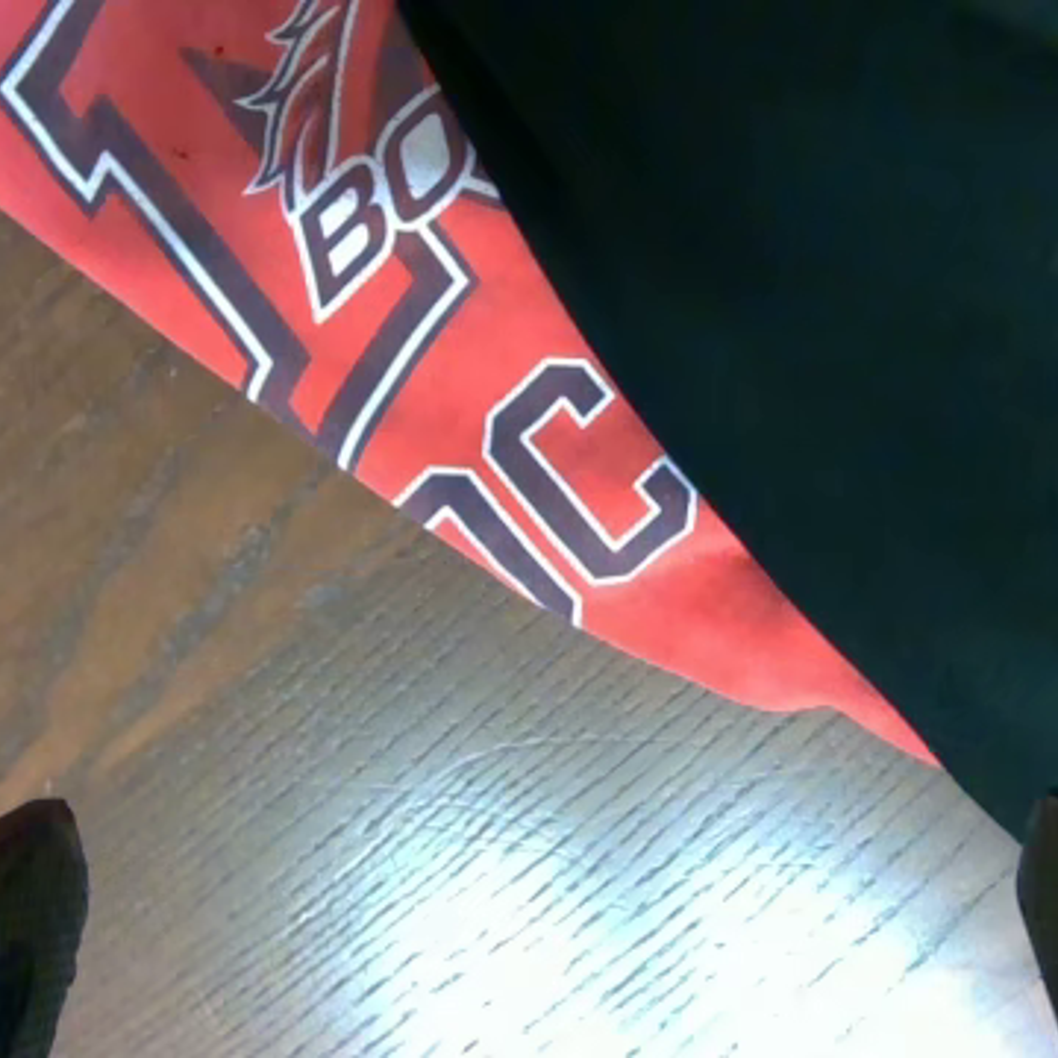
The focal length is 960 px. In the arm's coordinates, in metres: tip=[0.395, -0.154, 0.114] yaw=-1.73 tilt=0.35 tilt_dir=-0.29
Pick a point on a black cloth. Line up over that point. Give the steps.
Black cloth: pixel (1018, 265)
Where the gripper would land: (522, 633)
Offset right in the image ~ 0.104 m
Offset up in the image ~ 0.080 m
Image right, in the arm's axes = (cos(yaw), sin(yaw)) = (cos(-1.73), sin(-1.73)) = (-0.159, -0.987)
Image up, in the arm's axes = (-sin(yaw), cos(yaw)) = (0.987, -0.159)
Move = offset right * image right + offset up * image up = 0.104 * (-0.159, -0.987) + 0.080 * (0.987, -0.159) = (0.062, -0.115) m
Target = tip + move = (0.395, -0.154) + (0.062, -0.115) = (0.457, -0.269) m
Length of the move = sqrt(0.062**2 + (-0.115)**2) = 0.131 m
Lined up already (within 0.02 m)? 0.131 >= 0.02, so no
